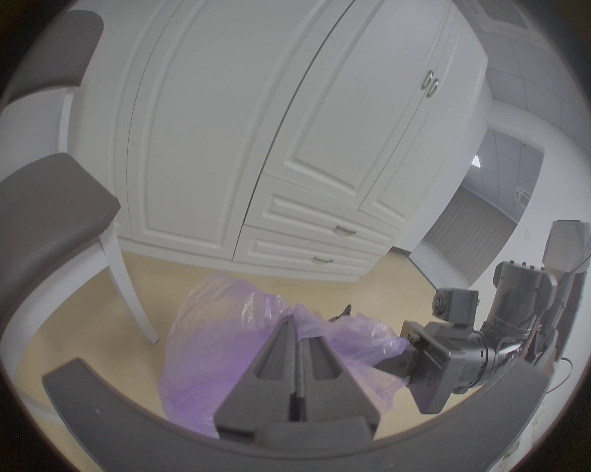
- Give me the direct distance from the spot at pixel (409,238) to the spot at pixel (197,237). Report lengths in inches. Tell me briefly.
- My estimate is 91.7 inches.
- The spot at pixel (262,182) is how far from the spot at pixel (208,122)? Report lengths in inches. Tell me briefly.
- I'd say 8.6 inches.
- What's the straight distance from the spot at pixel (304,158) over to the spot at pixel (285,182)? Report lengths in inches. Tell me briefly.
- About 3.6 inches.
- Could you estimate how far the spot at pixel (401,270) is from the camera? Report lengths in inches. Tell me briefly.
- Roughly 61.5 inches from the viewpoint.
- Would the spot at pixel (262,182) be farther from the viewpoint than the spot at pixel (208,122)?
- yep
